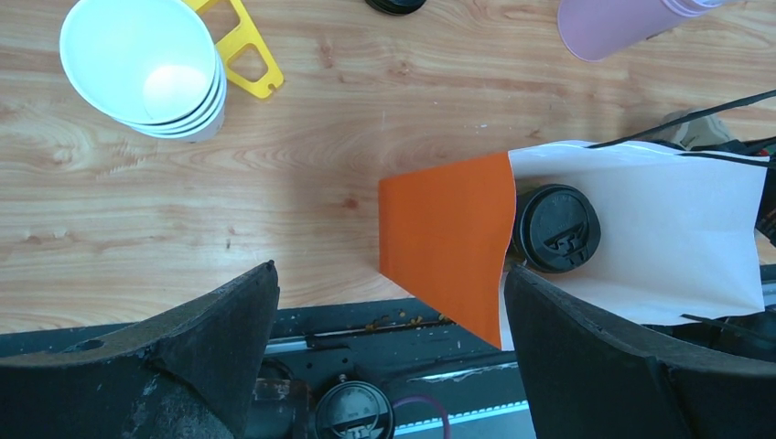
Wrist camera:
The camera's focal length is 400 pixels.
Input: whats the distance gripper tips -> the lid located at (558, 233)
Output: About 28.5 cm.
